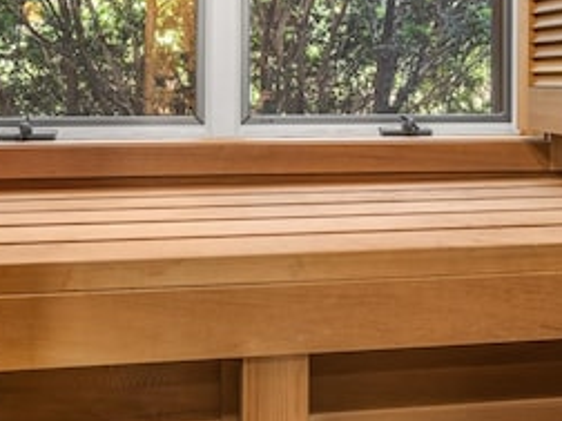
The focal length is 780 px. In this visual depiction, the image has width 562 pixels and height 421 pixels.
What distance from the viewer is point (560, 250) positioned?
1.26 metres

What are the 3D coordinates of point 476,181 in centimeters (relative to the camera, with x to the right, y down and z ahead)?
(46, -7, 189)

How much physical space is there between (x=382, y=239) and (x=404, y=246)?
0.17ft

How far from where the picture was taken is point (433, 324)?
1235 mm

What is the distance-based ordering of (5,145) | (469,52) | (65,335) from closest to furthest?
(65,335) → (5,145) → (469,52)

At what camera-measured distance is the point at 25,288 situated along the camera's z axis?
1104mm

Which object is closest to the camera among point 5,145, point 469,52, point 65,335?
point 65,335

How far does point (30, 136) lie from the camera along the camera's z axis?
5.93 ft

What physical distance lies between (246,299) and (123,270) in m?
0.19

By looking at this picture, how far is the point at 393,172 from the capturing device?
6.24 ft

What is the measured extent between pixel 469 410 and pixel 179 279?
1.00m

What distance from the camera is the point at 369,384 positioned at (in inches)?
71.8

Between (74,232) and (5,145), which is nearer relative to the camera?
(74,232)

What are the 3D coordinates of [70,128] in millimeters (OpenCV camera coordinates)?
(-519, -205, 1891)

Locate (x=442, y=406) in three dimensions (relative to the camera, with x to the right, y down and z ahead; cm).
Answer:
(37, 44, 187)

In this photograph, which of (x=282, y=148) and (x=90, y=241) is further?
(x=282, y=148)

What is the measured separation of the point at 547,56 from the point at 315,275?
0.96 metres

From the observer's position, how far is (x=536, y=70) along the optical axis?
6.08ft

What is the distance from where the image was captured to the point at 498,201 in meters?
1.62

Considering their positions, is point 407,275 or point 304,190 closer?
point 407,275

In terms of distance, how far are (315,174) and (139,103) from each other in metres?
0.48

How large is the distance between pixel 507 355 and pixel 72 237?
1.11 meters

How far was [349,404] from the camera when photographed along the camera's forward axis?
1.82 meters
